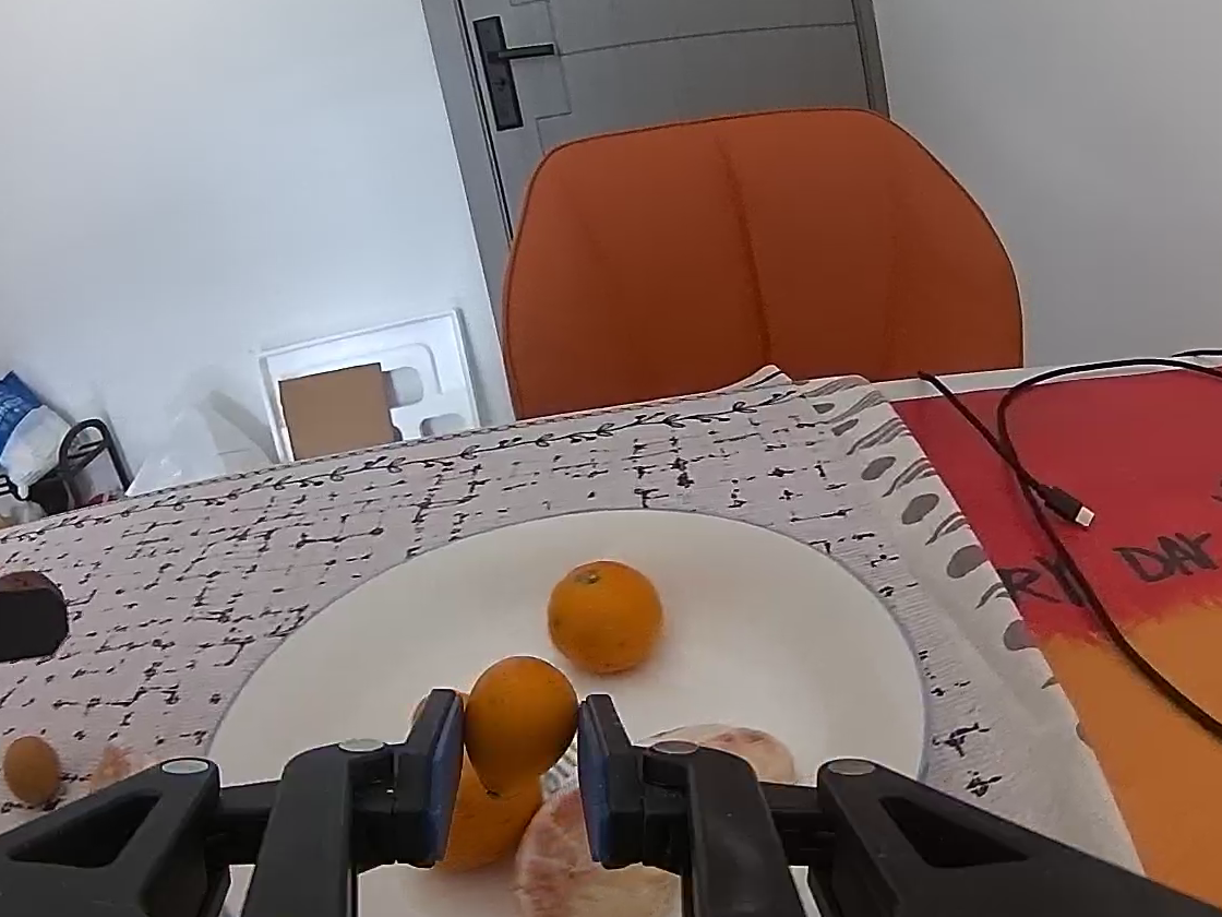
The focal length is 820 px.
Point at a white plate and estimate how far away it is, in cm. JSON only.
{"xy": [778, 644], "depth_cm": 24.6}
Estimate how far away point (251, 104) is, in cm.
148.6
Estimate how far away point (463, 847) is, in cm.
19.6
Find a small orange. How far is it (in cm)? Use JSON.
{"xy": [602, 615], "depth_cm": 26.0}
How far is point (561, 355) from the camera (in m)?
0.664
